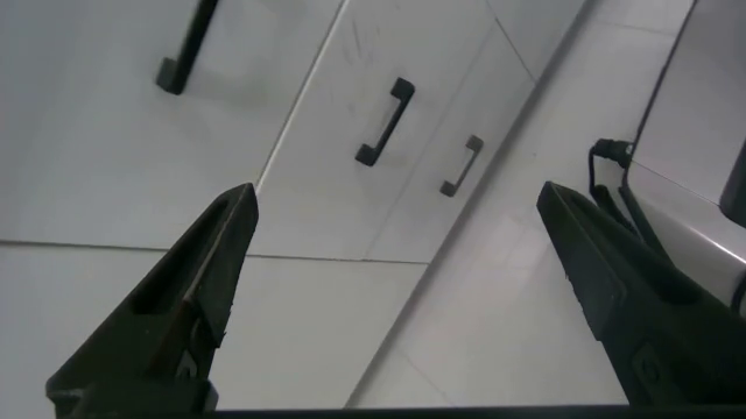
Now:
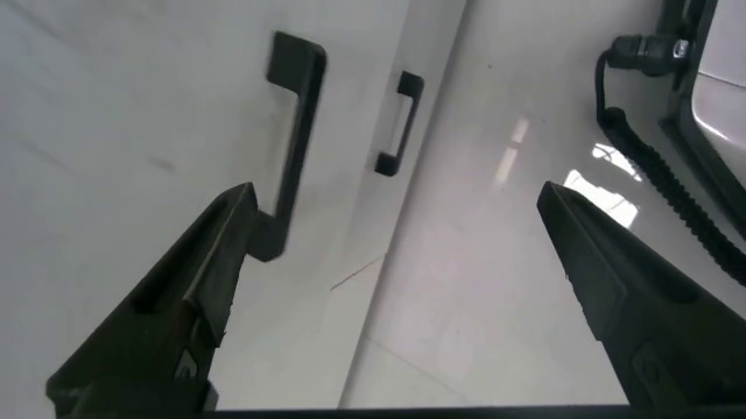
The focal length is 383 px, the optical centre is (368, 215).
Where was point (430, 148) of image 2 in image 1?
[479, 202]
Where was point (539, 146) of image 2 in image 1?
hidden
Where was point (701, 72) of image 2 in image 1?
[641, 158]
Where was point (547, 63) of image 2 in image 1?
[575, 158]
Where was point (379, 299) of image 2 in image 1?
[411, 313]
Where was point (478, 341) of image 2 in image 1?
[485, 362]
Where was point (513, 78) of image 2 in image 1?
[549, 164]
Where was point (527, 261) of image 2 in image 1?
[536, 301]
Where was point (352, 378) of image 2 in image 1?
[371, 379]
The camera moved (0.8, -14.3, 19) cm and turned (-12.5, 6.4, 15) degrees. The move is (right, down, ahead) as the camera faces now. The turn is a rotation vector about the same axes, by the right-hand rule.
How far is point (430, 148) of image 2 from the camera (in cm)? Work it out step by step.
In image 1: (479, 202)
Lens distortion: small
With the camera's turn undone = (479, 202) rotated by (12.5, -6.4, -15) degrees = (419, 95)
Disparity in y = 95 - 148 = -53 px
Pixels from centre = 95 - 215 = -120 px
Depth = (focal length * move down - pixels from centre * move ahead) / disparity = (383 * (-14.3) - (-120) * 19) / (-53) = (-5476.9 - (-2280)) / (-53) = -3196.9 / (-53) = 60.3 cm
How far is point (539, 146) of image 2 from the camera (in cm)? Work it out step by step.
In image 1: hidden, so can't triangulate
Estimated depth ≈ 52.9 cm
